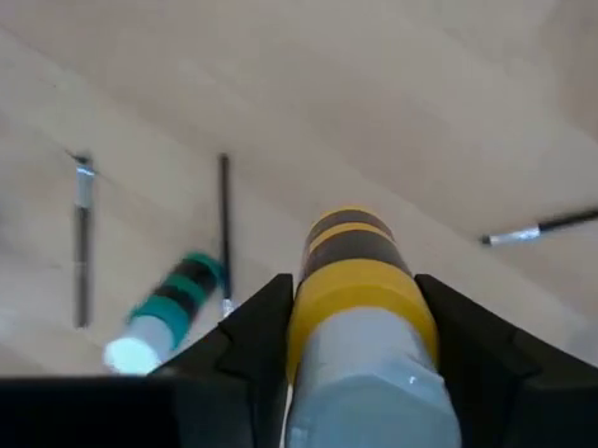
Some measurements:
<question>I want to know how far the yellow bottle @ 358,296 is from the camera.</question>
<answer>7.9 centimeters or so.</answer>
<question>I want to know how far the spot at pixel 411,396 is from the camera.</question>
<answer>5.9 centimeters or so.</answer>
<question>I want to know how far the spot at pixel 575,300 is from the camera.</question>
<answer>27.3 centimeters or so.</answer>
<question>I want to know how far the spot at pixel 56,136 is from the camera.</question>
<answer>28.2 centimeters or so.</answer>
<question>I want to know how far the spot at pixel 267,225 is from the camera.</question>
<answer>28.4 centimeters or so.</answer>
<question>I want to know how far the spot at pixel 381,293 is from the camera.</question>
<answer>7.9 centimeters or so.</answer>
